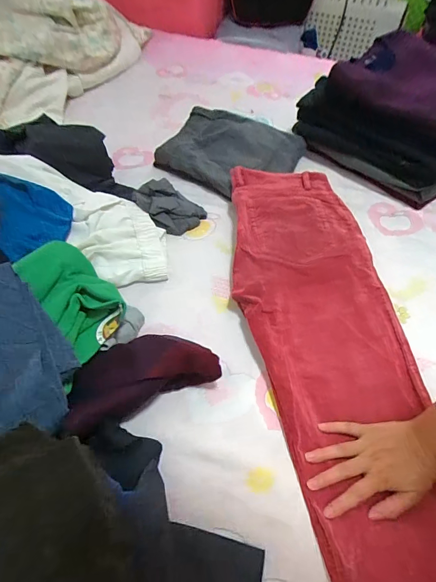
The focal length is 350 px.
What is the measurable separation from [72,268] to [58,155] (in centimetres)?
31.5

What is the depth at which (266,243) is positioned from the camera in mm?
640

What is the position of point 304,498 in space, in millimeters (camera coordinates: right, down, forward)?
(106, 254, 423)

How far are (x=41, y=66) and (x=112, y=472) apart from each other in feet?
3.49

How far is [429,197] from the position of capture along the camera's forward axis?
0.72m

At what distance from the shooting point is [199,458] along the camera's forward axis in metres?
0.46

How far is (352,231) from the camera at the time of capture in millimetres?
652

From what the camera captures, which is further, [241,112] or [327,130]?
[241,112]

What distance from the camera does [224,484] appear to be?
0.44m

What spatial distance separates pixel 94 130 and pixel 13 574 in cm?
76.4

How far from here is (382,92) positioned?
73.5 centimetres

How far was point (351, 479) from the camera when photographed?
0.42 metres

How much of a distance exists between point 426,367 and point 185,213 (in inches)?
19.83

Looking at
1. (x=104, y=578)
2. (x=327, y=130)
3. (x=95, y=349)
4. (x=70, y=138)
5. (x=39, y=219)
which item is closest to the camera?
(x=104, y=578)

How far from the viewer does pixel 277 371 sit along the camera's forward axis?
0.50m

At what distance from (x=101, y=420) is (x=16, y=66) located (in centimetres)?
95.6

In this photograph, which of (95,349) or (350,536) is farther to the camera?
(95,349)

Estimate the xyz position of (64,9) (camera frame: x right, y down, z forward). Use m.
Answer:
(-0.446, -0.814, 1.001)

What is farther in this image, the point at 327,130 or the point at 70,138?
the point at 327,130

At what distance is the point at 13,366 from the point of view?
1.365ft

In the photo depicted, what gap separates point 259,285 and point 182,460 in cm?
28.9

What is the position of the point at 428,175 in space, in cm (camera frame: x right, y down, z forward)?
(43.2, -23.8, 71.1)

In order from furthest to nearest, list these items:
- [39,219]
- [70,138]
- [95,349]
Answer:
[70,138], [39,219], [95,349]
